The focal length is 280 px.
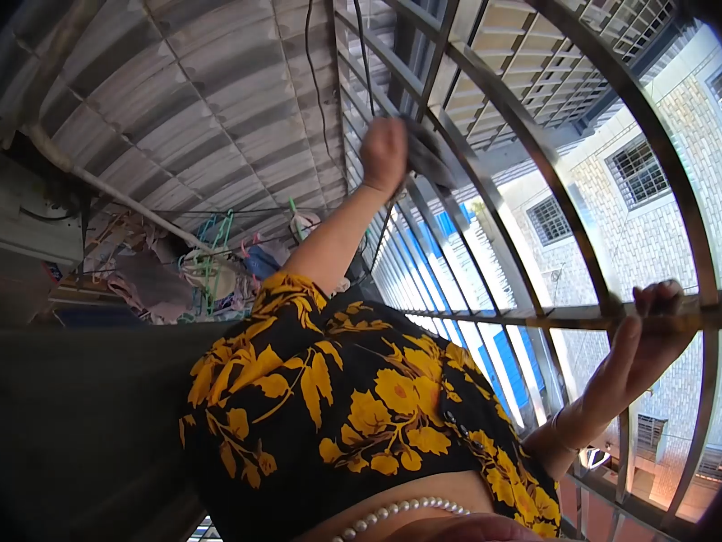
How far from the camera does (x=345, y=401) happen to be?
0.176m

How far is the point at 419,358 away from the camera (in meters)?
0.274

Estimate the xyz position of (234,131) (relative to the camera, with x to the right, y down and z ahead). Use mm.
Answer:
(-336, -371, 618)

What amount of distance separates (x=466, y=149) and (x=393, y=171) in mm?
111

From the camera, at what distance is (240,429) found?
0.131 m

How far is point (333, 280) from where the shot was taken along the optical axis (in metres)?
0.397

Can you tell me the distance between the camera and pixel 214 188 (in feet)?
2.716

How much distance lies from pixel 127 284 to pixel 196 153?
34.58 inches

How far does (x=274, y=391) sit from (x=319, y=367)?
42mm

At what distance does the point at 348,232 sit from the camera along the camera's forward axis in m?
0.390

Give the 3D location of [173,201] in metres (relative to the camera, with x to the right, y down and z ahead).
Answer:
(-0.621, -0.228, 0.747)

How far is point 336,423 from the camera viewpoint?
160 mm

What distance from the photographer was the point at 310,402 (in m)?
0.166

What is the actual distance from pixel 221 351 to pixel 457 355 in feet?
1.113

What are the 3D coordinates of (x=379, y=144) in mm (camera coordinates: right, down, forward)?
(26, -176, 360)

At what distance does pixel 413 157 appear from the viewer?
38.6 centimetres
